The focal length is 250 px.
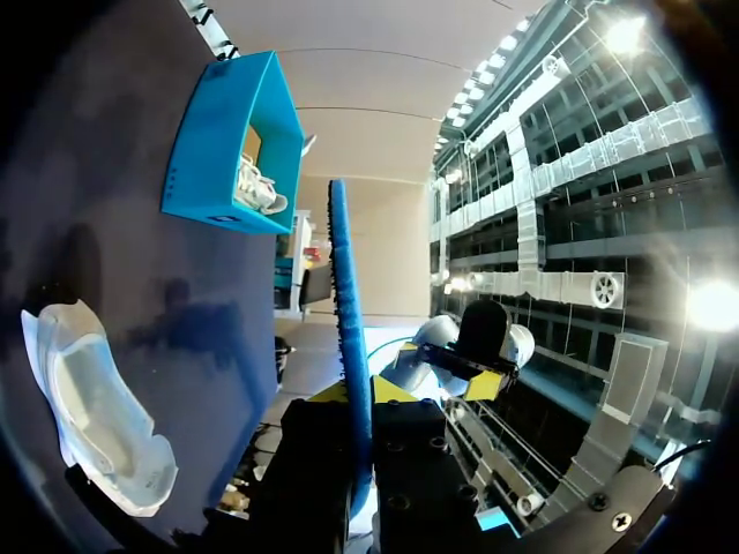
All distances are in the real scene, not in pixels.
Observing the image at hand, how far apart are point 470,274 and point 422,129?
518.0cm

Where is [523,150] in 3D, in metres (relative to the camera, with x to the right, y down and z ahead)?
(3.457, -2.922, 3.983)

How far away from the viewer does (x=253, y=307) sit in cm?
71.7

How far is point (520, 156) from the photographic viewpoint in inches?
162.57

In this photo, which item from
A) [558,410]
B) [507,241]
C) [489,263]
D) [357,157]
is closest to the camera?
[357,157]

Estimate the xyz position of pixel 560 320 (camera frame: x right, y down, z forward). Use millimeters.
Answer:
(4229, 817, 4058)

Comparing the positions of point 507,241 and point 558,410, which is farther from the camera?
point 507,241

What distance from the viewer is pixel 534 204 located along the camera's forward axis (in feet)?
13.336

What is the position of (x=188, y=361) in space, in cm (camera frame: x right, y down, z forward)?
(-33.7, 14.9, 35.4)

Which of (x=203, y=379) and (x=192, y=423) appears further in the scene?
(x=203, y=379)

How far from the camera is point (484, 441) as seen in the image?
198.18 inches

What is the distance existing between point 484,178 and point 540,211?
212.0cm

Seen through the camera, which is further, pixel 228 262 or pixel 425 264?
pixel 425 264

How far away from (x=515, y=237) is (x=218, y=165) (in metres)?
6.207

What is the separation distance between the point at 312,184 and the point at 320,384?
210.3 cm

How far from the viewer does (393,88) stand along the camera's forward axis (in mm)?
1575

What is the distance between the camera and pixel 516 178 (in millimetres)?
4382

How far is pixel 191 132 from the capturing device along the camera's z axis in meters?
0.252

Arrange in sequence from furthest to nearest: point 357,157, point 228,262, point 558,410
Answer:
point 558,410, point 357,157, point 228,262

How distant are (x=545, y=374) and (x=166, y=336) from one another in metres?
6.035

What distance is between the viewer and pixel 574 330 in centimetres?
368.0

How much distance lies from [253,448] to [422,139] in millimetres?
3348

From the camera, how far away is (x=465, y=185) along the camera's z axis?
21.245 ft
